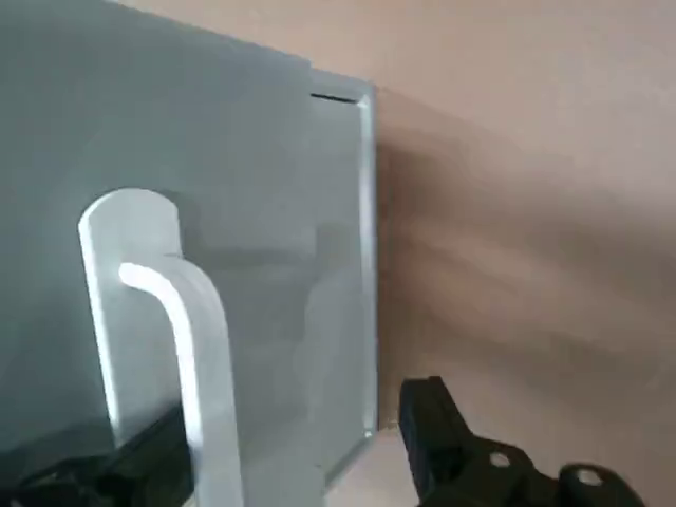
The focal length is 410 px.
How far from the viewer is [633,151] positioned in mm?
248

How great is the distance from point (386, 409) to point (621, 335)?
8.53 inches

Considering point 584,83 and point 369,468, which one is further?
point 369,468

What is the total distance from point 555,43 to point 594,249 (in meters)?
0.14

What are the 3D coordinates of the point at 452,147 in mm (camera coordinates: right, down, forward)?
(85, -85, 313)

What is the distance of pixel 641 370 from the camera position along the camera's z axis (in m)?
0.27

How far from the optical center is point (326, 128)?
30.2 centimetres

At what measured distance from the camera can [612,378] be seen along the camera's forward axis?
27.7cm

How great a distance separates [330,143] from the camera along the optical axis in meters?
0.30

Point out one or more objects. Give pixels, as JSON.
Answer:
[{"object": "drawer handle", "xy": [208, 364]}]

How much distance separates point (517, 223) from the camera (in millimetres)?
296

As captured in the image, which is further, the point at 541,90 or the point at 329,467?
the point at 329,467

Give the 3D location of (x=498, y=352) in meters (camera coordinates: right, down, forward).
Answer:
(0.124, 0.075, 0.321)

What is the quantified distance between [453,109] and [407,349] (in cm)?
20.7

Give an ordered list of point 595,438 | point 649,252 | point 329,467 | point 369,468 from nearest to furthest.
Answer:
point 649,252, point 595,438, point 329,467, point 369,468

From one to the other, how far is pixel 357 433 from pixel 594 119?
321mm

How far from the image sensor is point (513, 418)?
324mm

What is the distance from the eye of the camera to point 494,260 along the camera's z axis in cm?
31.0
